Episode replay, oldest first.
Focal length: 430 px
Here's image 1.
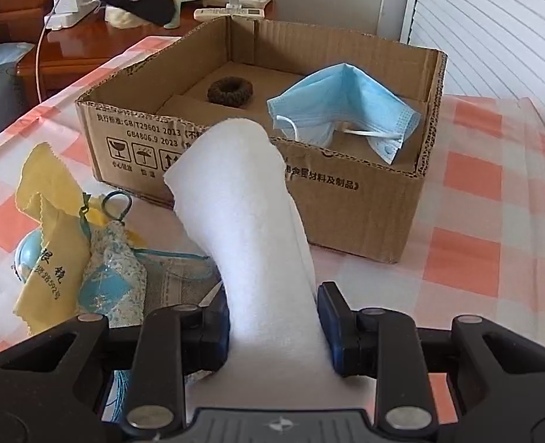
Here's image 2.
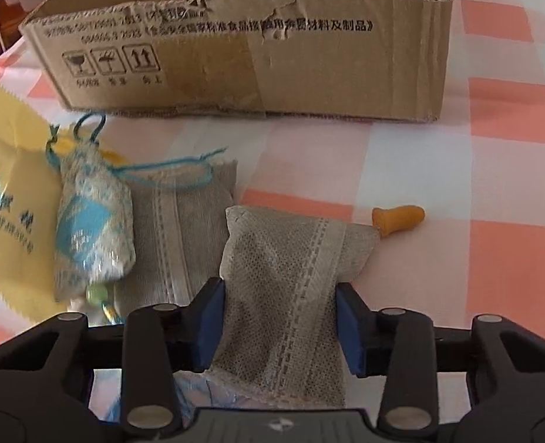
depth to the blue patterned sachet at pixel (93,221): 181 millimeters
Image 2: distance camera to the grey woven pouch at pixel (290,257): 144 millimeters
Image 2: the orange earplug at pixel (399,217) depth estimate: 191 millimeters
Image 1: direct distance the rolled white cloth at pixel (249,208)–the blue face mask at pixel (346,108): 258 millimeters
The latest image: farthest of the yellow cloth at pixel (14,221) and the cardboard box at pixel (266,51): the cardboard box
